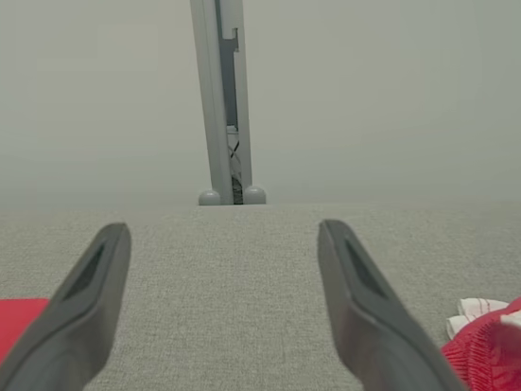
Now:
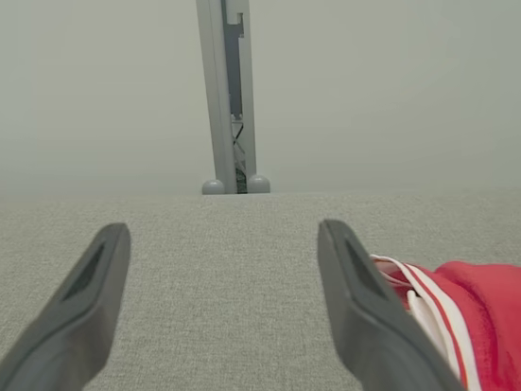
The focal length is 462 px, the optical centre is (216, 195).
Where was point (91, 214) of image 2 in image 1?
[85, 224]
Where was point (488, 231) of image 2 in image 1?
[471, 243]
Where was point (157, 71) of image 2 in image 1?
[154, 84]
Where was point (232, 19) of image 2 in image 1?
[227, 34]
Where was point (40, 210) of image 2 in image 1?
[35, 220]
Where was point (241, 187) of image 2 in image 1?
[237, 198]
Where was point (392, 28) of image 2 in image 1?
[384, 43]
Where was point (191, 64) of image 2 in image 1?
[187, 78]
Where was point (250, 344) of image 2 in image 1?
[231, 351]
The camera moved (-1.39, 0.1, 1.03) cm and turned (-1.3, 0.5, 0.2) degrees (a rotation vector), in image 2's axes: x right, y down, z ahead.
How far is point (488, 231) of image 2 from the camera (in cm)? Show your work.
Same point in image 1: (471, 243)
Lens distortion: small
Corrected for the turn = (471, 243) rotated by (1.3, -0.5, -0.2) degrees = (465, 231)
Shift in x = 465 - 488 = -23 px
Pixels from centre = 465 - 216 = 249 px
Depth = (focal length * move right - pixels from centre * move ahead) / shift = (462 * (-1.39) - 249 * 1.03) / (-23) = (-642.18 - 256.47) / (-23) = -898.65 / (-23) = 39.1 cm
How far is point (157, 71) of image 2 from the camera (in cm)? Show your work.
Same point in image 1: (154, 84)
Lens distortion: small
Corrected for the turn = (154, 84) rotated by (1.3, -0.5, -0.2) degrees = (149, 73)
Shift in x = 149 - 157 = -8 px, too small to triangulate
Depth by eye: about 71.6 cm
